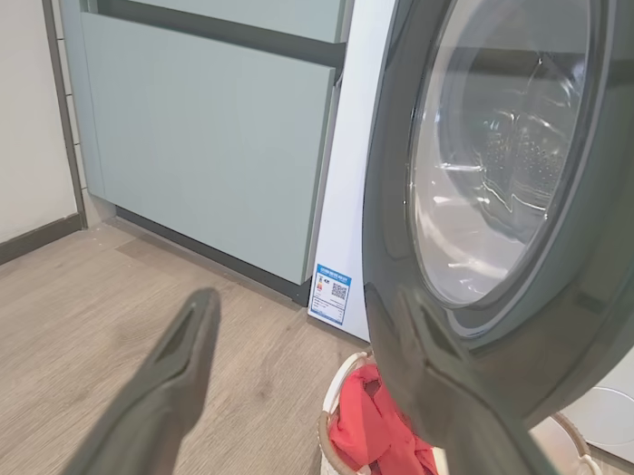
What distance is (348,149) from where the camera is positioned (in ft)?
2.122

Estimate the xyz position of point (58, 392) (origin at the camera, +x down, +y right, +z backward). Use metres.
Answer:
(0.240, -0.398, -0.682)

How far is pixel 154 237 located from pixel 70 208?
0.647 ft

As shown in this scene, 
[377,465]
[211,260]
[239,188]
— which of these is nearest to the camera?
[377,465]

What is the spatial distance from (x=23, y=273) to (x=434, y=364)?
1050mm

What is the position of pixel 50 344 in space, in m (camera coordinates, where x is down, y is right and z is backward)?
(0.184, -0.459, -0.765)

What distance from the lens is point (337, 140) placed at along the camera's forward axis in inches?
25.67

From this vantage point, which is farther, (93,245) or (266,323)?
(93,245)

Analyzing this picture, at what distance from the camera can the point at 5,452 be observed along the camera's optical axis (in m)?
0.590

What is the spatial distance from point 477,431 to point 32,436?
2.417 ft

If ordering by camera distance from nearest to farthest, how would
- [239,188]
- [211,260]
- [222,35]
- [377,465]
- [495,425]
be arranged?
[495,425] → [377,465] → [222,35] → [239,188] → [211,260]

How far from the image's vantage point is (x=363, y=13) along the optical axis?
55.4 cm

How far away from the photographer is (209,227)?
0.884 metres

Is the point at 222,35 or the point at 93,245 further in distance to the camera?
the point at 93,245

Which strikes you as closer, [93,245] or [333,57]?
[333,57]

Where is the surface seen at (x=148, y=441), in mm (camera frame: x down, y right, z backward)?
(32, -26, -69)

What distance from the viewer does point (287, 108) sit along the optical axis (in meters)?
0.673

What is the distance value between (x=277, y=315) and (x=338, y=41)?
0.517 metres

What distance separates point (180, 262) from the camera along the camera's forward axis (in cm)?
100.6

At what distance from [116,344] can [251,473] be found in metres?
0.348

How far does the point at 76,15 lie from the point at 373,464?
0.879 metres

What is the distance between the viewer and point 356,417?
1.686ft

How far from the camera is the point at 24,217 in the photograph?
95.1cm
